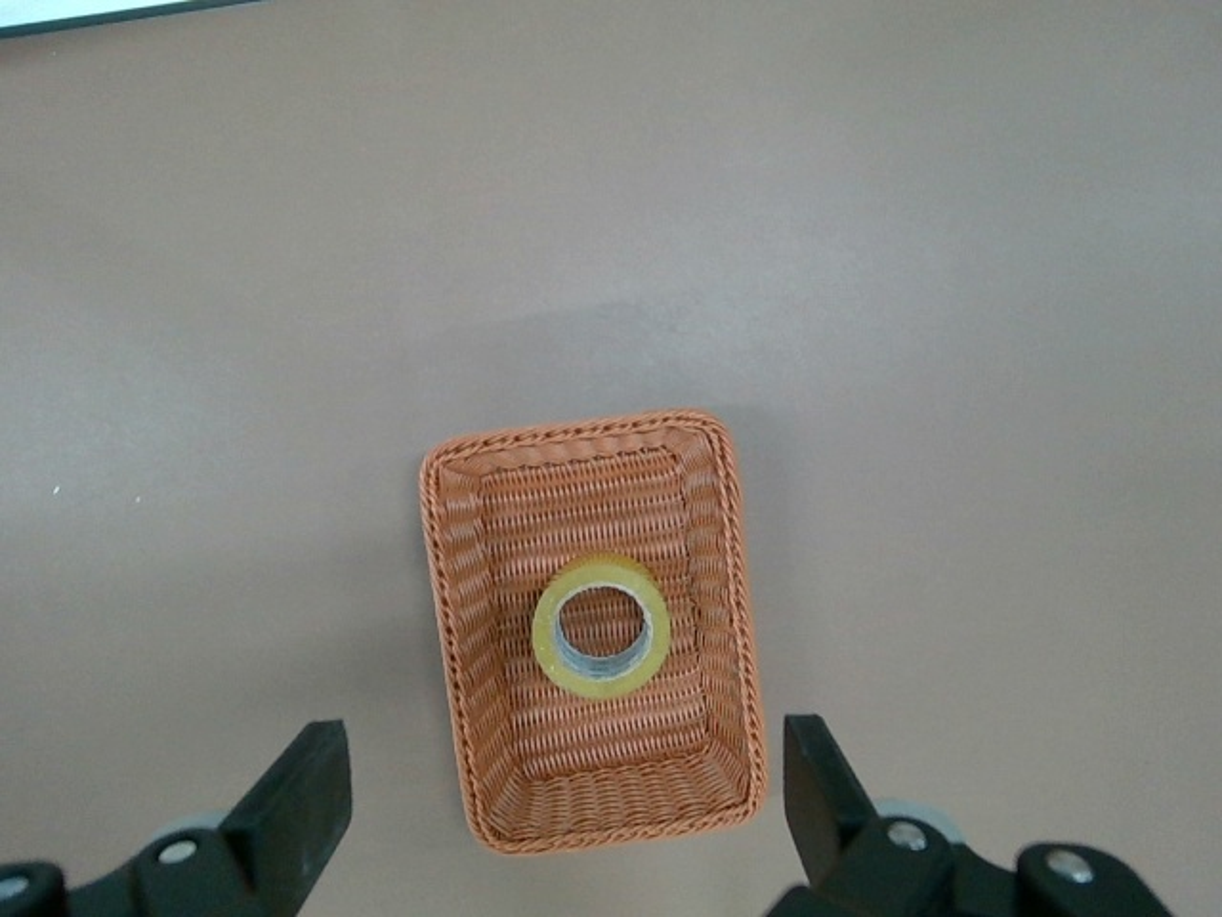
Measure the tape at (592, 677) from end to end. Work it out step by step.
Real size ≈ 11.7 cm
Edges: (601, 554), (601, 698)
Apparent size = 698 - 554 = 144 px
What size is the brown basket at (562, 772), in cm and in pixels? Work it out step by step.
Real size ≈ 34.0 cm
Edges: (570, 424), (624, 839)
Apparent size = sqrt((624 - 570)^2 + (839 - 424)^2) = 418 px
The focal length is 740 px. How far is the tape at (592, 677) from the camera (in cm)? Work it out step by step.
Distance from the camera = focal length * real size / apparent size = 740 * 11.7 / 144 = 60.1 cm
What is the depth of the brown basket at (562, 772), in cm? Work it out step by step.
Distance from the camera = focal length * real size / apparent size = 740 * 34.0 / 418 = 60.2 cm
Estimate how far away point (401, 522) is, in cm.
63.3
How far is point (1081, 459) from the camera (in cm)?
63.5
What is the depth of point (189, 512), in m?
0.630
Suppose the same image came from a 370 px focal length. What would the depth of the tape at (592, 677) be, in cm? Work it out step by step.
Distance from the camera = focal length * real size / apparent size = 370 * 11.7 / 144 = 30.1 cm
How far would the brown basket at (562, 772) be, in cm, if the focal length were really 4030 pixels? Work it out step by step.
Distance from the camera = focal length * real size / apparent size = 4030 * 34.0 / 418 = 327.8 cm
